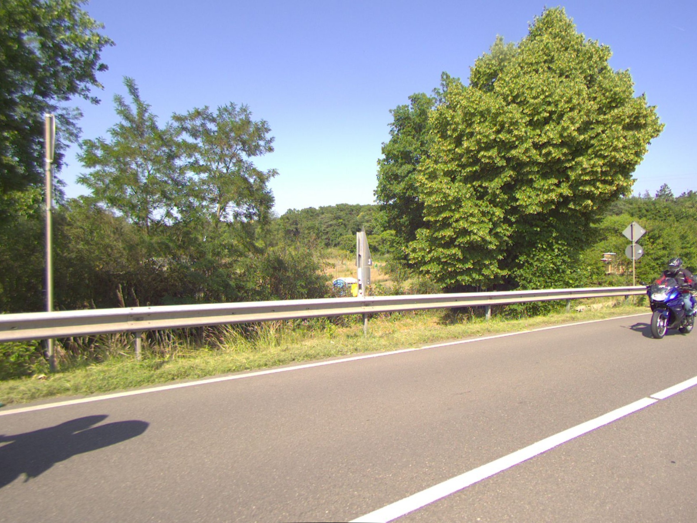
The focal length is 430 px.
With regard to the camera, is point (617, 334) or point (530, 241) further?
point (530, 241)

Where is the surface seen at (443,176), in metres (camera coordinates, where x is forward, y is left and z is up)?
(16.30, -3.56, 3.08)

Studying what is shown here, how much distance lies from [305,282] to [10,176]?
11.7 m

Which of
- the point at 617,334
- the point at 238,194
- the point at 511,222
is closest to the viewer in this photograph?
the point at 617,334

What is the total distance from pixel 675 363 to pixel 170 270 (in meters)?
15.0

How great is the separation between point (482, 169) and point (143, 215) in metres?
12.6

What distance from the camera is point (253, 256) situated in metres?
17.3

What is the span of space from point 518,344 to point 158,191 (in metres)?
11.8

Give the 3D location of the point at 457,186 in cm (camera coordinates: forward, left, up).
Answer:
(1511, -378, 250)

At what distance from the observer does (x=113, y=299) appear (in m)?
2.89

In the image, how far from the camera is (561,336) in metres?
9.00

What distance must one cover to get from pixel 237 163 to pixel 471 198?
27.5 ft

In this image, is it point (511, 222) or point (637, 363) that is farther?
point (511, 222)

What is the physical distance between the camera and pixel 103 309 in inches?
208

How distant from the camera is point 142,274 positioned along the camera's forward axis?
1551cm

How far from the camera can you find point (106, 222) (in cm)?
1789

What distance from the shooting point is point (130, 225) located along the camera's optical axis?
15.2 m

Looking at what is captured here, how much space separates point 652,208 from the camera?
73.9m

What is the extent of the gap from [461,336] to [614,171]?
9707 millimetres

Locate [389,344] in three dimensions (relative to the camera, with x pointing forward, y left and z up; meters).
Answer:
(7.64, -0.72, -1.41)

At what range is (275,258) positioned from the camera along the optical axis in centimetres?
1765

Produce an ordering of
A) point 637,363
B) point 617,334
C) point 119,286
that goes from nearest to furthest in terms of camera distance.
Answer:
point 637,363 < point 617,334 < point 119,286

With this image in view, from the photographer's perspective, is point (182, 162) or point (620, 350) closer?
point (620, 350)
